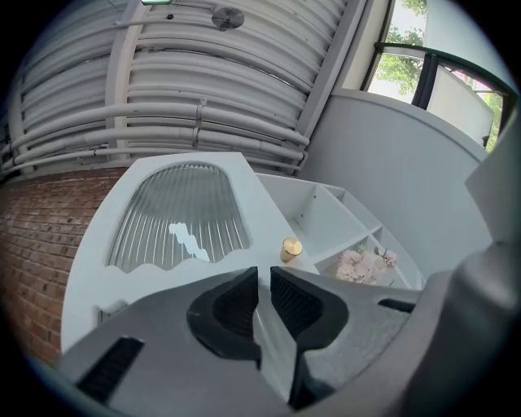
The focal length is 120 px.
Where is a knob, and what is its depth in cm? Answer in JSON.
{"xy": [291, 248], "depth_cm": 11.9}
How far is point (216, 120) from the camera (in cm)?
71.9
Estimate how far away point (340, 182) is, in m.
1.029
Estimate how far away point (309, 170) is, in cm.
135.2
